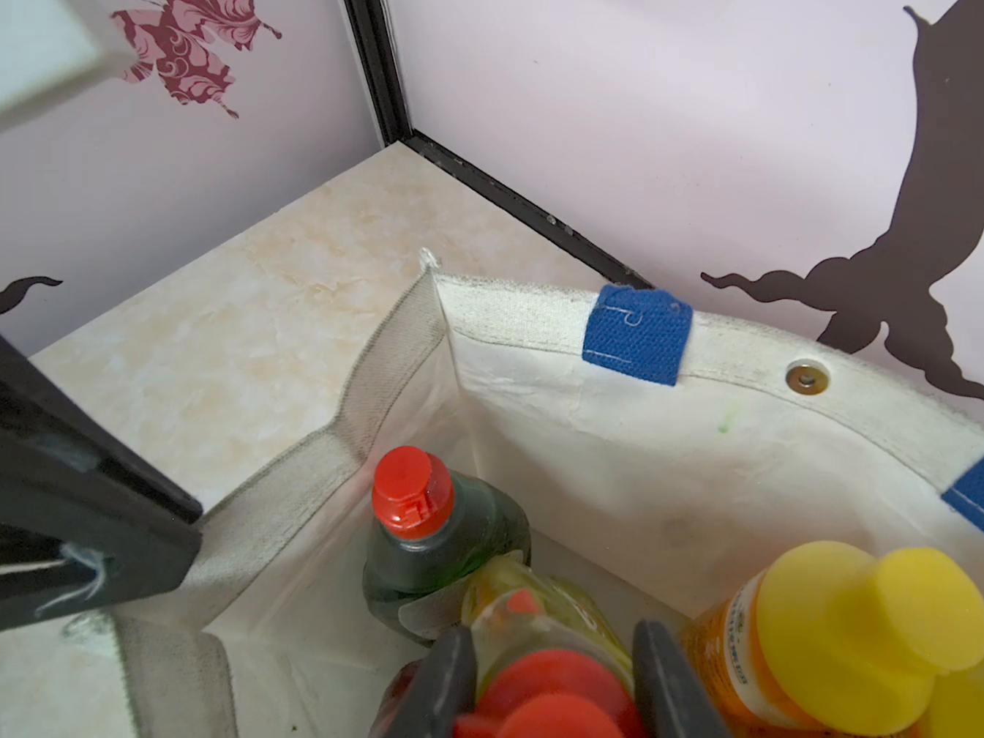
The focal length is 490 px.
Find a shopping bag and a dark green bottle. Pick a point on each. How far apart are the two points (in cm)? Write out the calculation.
Shopping bag: at (688, 442), depth ≈ 24.2 cm
Dark green bottle: at (449, 522), depth ≈ 20.0 cm
Gap across the image ≈ 11.1 cm
Depth gap = 24.2 − 20.0 = 4.2 cm
Total distance = √(gap across the image² + depth gap²) = √(11.1² + 4.2²) = 11.9 cm
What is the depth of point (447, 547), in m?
0.21
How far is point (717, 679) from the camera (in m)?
0.22
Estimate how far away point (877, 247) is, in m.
0.37
